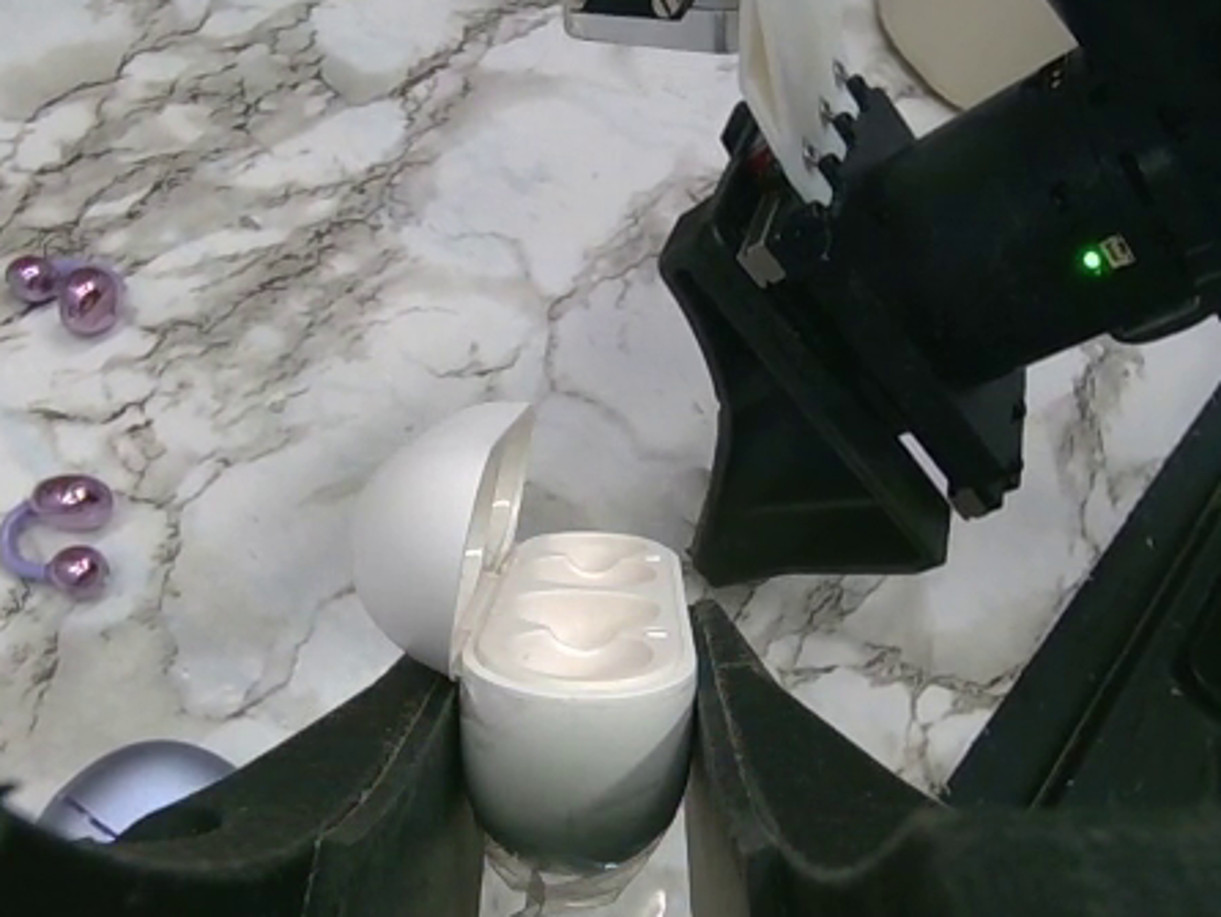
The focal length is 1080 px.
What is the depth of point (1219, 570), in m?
0.423
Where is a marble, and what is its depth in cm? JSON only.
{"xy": [283, 83], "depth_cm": 37.5}
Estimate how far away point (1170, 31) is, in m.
0.157
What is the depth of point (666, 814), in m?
0.107
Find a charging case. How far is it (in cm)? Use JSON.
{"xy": [562, 630], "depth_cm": 11.4}
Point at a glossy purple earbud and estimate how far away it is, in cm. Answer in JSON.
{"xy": [83, 286], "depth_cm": 29.0}
